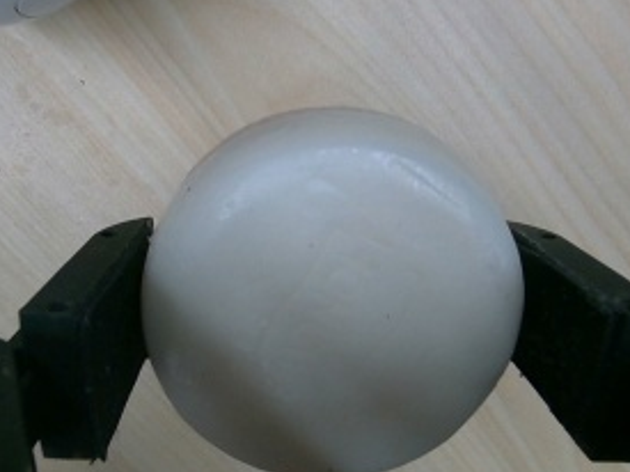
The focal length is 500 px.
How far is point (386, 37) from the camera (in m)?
0.170
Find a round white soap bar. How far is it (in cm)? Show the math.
Position in the image: (331, 294)
Edge pixels: (143, 293), (521, 293)
Size in the image = 521 − 143 = 378 px
Physical size ≈ 6.2 cm
Distance = focal length × physical size ÷ size in the image = 500 × 6.2 ÷ 378 = 8.2 cm
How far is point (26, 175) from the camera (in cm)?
17.1
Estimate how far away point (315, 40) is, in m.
0.169
